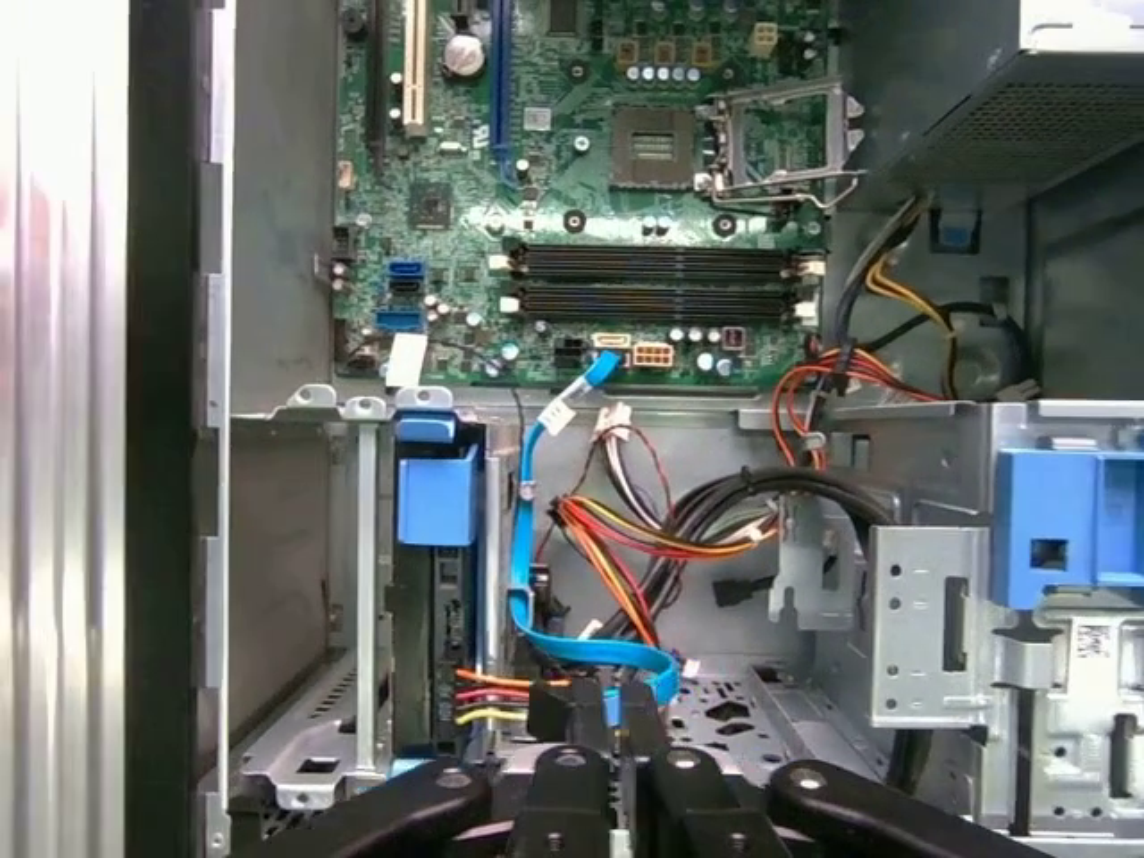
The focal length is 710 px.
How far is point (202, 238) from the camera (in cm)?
20.3
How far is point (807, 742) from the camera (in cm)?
28.1
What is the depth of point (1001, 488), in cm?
20.6
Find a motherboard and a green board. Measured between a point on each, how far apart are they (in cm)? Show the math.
Motherboard: pixel (574, 179), depth ≈ 35.6 cm
Green board: pixel (442, 204), depth ≈ 35.4 cm
Gap in the image plane ≈ 6.8 cm
Depth gap = 35.6 − 35.4 = 0.2 cm
Total distance = √(gap in the image plane² + depth gap²) = √(6.8² + 0.2²) = 6.8 cm
